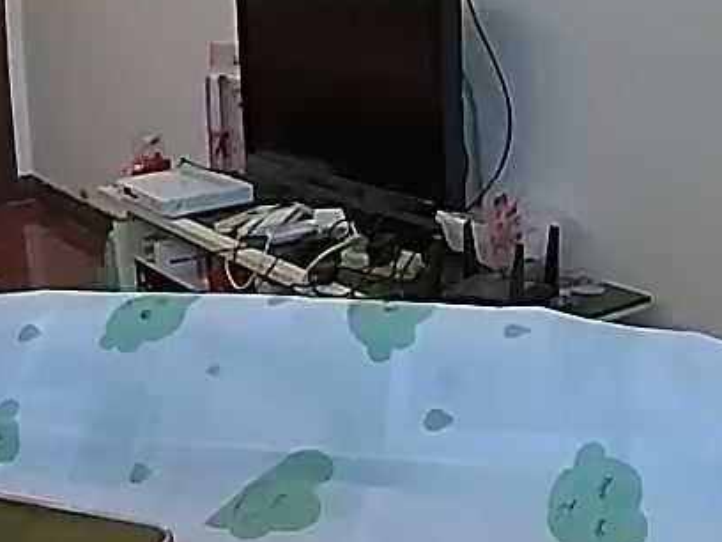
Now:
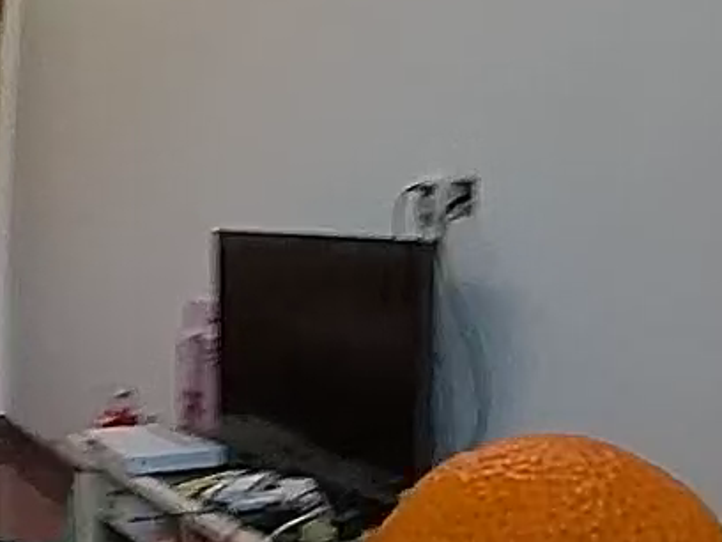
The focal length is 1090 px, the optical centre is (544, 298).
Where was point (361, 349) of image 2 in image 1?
[385, 80]
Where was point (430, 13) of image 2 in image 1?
out of view
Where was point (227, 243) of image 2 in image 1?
out of view
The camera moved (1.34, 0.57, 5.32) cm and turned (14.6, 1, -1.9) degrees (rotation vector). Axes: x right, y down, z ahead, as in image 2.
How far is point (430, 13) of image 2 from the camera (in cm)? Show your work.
In image 1: out of view, so can't triangulate
Depth by eye ≈ 205.8 cm
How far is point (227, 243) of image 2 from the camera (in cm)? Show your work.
In image 1: out of view, so can't triangulate
Depth by eye ≈ 233.0 cm
